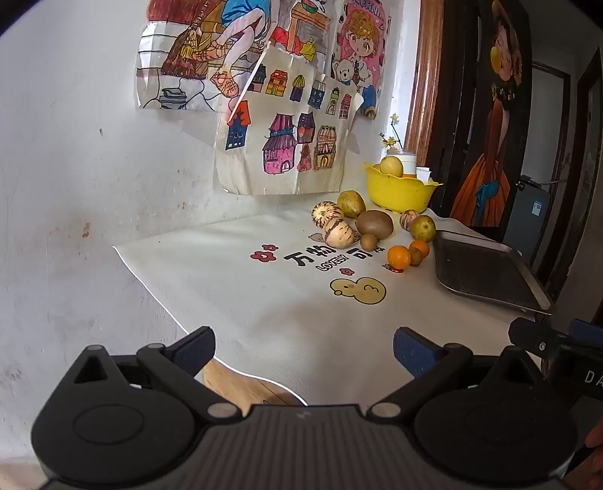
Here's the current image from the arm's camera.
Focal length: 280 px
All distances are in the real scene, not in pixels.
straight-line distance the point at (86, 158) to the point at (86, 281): 16 cm
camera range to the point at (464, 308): 30 cm
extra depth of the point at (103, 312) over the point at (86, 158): 8 cm
